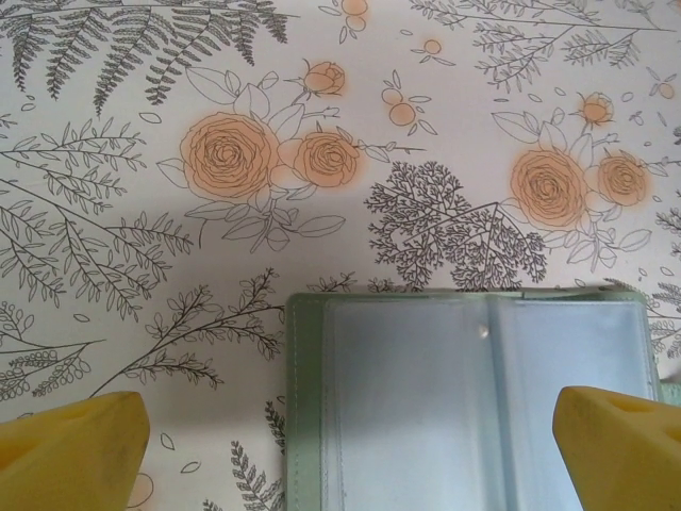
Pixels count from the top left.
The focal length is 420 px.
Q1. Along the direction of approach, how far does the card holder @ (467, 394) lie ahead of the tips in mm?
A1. 57 mm

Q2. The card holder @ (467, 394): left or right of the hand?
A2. right

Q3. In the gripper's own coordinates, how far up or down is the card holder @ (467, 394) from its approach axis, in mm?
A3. down: 51 mm

